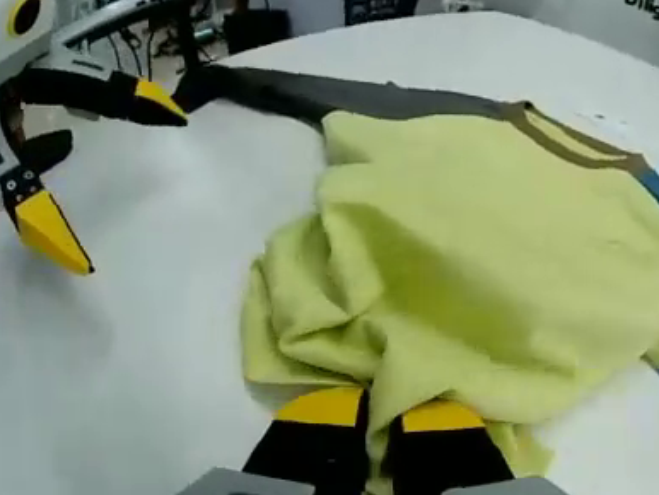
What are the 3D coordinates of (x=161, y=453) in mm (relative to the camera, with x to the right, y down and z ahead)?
(-73, 87, 123)

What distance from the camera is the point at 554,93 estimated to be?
34.3 centimetres

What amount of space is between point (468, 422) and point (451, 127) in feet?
0.778

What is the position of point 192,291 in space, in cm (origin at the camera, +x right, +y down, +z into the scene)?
(-7.4, 2.4, 18.3)

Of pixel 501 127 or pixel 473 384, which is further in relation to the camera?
pixel 501 127

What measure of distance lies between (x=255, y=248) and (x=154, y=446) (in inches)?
4.65

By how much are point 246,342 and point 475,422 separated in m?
0.104

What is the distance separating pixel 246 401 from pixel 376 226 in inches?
3.71

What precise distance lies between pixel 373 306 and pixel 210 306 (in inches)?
3.28

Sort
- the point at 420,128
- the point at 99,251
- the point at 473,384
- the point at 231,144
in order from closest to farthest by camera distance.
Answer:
the point at 473,384
the point at 99,251
the point at 420,128
the point at 231,144

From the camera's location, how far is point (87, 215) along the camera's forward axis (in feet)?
0.797

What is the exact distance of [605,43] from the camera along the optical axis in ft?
5.092

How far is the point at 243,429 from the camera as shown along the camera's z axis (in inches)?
5.12

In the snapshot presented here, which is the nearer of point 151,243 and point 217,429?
point 217,429

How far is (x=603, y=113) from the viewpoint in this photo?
30.6 centimetres

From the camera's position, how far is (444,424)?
84 millimetres

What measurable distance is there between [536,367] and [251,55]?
552mm

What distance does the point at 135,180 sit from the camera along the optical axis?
0.888 feet

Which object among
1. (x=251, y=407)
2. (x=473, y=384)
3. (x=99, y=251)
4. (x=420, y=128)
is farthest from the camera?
(x=420, y=128)

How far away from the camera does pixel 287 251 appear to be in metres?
0.172

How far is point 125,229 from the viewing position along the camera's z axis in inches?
8.88

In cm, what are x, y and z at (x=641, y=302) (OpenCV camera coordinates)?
(14.6, 3.0, 12.3)

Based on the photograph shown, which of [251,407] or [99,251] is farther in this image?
[99,251]
